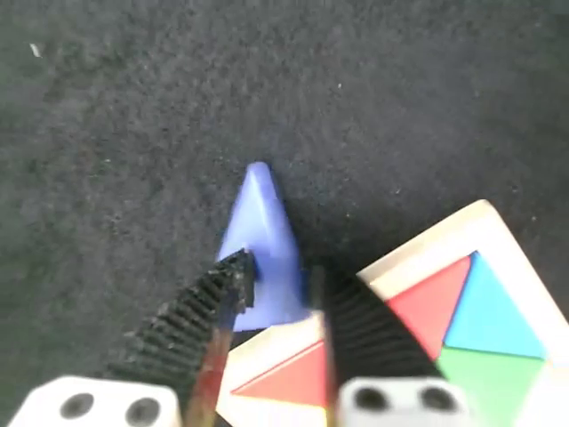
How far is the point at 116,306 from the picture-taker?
0.15m

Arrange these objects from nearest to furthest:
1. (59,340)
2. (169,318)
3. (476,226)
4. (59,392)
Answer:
1. (59,392)
2. (169,318)
3. (476,226)
4. (59,340)

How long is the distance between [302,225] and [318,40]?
5.5 centimetres

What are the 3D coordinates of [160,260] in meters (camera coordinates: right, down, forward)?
(-0.040, 0.018, 0.137)

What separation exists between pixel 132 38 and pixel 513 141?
109mm

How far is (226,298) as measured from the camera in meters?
0.11

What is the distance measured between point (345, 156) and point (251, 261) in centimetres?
4.2

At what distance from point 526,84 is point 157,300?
133 millimetres

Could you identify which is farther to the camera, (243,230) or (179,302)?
(243,230)

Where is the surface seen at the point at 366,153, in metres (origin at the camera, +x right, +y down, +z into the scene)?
(0.026, -0.016, 0.118)

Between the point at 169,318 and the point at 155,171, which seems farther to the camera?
the point at 155,171

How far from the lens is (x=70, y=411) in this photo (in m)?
0.07

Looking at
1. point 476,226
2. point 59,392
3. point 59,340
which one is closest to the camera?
point 59,392

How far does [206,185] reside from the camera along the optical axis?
4.90 inches

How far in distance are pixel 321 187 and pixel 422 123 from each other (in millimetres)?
34

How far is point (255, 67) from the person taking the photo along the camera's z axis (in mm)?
110

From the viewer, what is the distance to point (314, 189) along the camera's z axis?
0.12 m

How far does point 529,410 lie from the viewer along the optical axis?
15.2cm

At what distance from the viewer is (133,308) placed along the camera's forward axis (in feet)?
0.48

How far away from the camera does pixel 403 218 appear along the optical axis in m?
0.13

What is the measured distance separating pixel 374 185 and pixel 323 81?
35 millimetres

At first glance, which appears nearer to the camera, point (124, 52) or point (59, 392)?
point (59, 392)

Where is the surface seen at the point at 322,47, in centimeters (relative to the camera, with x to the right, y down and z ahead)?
(1.1, -4.2, 10.7)
